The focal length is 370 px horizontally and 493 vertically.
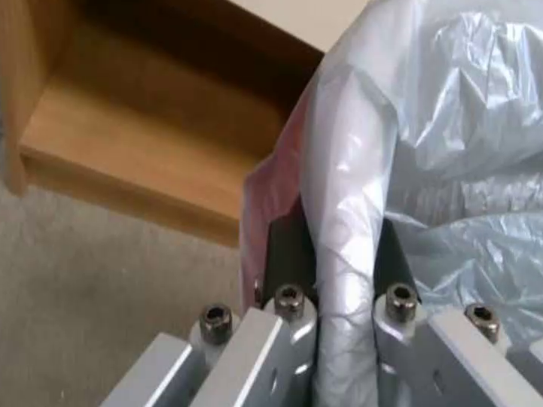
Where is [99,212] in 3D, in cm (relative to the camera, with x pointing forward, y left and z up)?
(48.2, 22.0, -0.9)

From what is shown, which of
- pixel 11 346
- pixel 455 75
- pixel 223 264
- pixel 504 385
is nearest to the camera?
pixel 504 385

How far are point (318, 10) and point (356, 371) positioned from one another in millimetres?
268

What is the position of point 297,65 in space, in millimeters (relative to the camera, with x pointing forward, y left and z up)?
(685, -50, 194)

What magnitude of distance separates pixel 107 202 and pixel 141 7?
0.258m

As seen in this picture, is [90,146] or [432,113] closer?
[432,113]

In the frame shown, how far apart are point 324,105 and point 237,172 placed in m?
0.407

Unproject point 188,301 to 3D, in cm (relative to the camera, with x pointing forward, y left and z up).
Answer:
(47.7, 10.5, -9.4)

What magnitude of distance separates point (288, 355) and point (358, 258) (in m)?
0.027

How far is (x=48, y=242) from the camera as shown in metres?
0.440

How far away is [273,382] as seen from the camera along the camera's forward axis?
8.3 cm

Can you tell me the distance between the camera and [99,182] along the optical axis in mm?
460

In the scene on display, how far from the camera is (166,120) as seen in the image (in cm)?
50.5

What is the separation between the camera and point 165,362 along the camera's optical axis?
82mm

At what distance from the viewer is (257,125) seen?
1.887ft

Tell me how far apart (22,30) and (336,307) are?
388mm

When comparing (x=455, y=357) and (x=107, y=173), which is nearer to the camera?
(x=455, y=357)

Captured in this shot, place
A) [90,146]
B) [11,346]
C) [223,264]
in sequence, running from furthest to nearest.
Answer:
[223,264]
[90,146]
[11,346]

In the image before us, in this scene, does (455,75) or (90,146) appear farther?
(90,146)

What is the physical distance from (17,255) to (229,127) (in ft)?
0.934

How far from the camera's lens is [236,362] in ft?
0.249

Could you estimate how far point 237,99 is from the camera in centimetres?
58.2

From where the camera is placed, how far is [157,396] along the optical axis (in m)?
0.075
